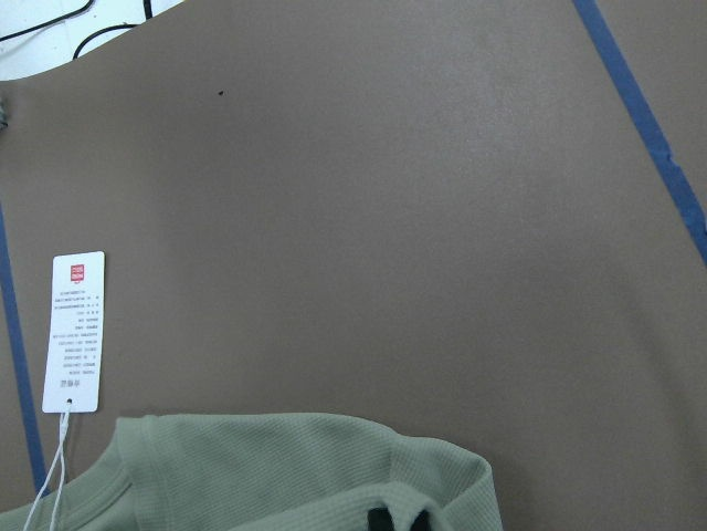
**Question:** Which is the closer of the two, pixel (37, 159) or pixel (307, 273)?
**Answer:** The nearer one is pixel (307, 273).

